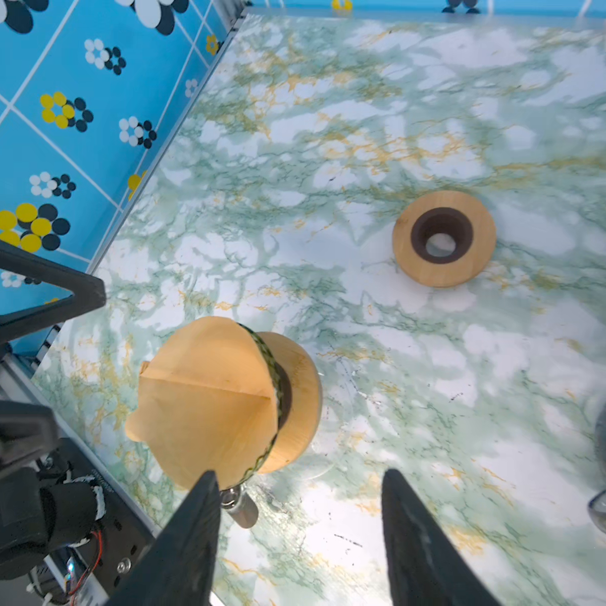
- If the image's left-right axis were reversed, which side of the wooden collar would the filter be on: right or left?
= right
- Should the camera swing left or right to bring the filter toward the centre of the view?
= left
